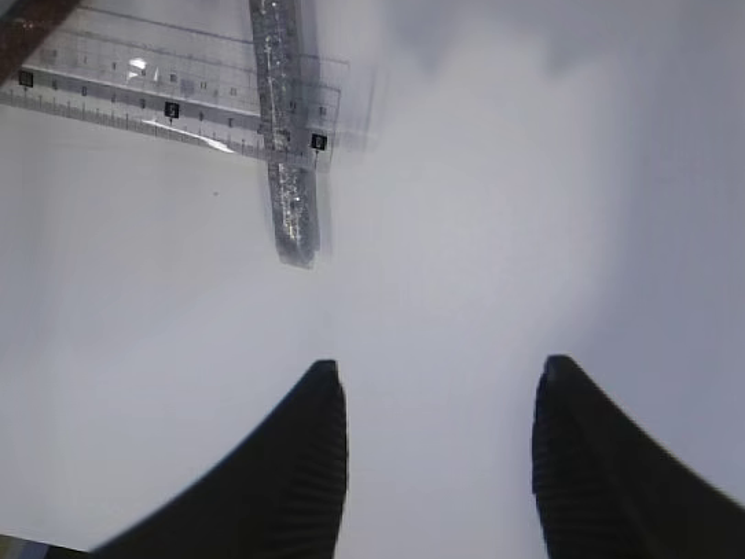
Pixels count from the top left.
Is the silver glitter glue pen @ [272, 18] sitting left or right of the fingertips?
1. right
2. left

2

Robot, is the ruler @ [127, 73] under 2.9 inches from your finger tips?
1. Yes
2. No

2

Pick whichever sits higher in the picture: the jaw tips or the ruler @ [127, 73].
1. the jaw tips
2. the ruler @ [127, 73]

2

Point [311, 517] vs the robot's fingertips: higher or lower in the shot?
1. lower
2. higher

1

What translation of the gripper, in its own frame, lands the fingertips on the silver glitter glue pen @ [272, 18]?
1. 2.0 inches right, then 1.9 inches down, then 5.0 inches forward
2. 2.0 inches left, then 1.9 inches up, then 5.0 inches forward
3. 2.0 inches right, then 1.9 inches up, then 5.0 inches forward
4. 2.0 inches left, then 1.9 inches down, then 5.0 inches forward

2

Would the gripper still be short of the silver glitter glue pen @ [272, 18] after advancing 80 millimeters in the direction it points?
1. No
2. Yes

2

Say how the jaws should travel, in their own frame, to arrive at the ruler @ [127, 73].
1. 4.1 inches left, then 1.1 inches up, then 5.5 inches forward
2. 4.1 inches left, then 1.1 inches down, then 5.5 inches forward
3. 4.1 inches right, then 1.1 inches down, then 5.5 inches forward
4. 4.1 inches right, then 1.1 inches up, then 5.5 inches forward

1

